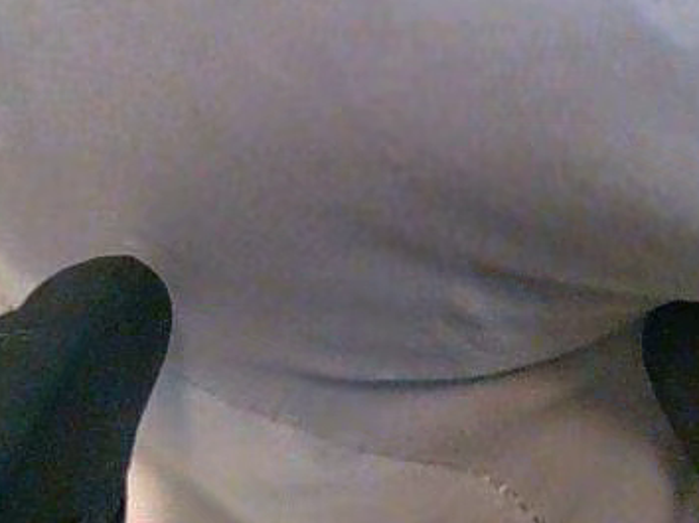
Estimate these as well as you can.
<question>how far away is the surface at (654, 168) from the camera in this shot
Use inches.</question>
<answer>Approximately 2.7in</answer>
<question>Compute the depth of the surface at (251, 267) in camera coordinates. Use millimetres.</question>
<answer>Approximately 97mm</answer>
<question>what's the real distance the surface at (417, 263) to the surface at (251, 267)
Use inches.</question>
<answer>Approximately 0.8in</answer>
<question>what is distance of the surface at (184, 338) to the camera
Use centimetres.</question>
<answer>Approximately 11.3cm</answer>
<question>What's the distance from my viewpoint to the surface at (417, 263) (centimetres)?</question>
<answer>Approximately 8.8cm</answer>
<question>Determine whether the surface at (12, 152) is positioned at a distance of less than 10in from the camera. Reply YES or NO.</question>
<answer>YES</answer>
